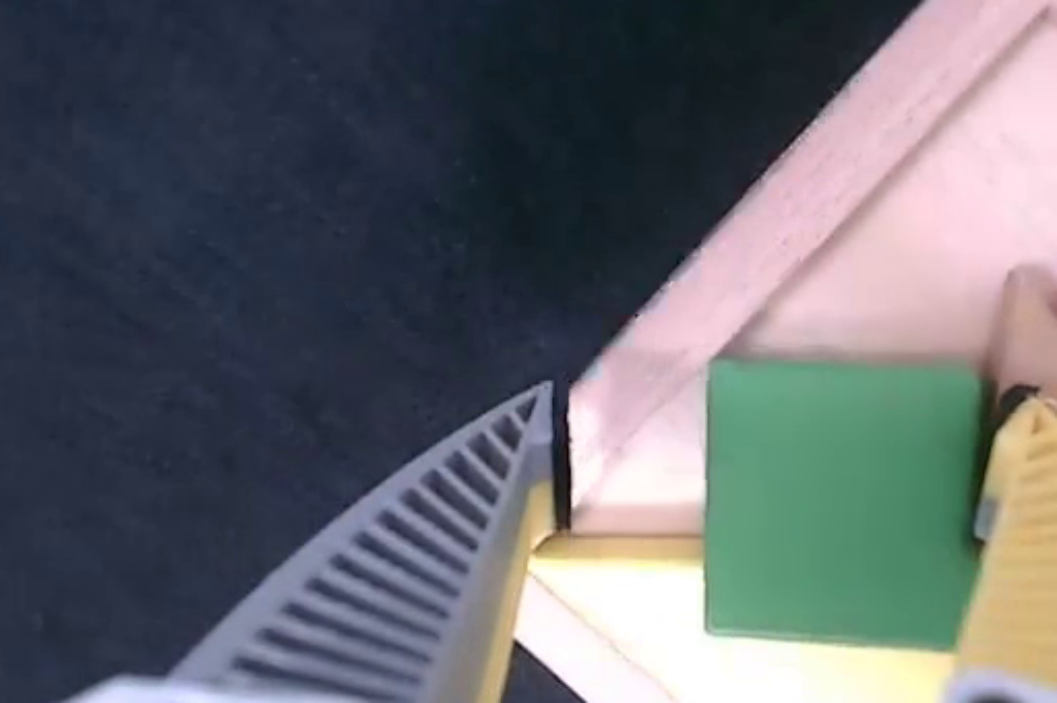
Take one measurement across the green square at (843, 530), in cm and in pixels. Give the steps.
Real span ≈ 3.7 cm
Edges: (841, 641), (848, 362)
Span in pixels = √((848 - 841)² + (641 - 362)²) = 279 px
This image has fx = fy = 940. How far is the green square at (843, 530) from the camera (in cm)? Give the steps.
Depth = focal length × real span / span in pixels = 940 × 3.7 / 279 = 12.5 cm
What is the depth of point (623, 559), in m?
0.13
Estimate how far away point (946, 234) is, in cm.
12.0
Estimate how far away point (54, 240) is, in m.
0.14
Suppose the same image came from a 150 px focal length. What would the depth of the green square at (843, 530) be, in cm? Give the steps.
Depth = focal length × real span / span in pixels = 150 × 3.7 / 279 = 2.0 cm
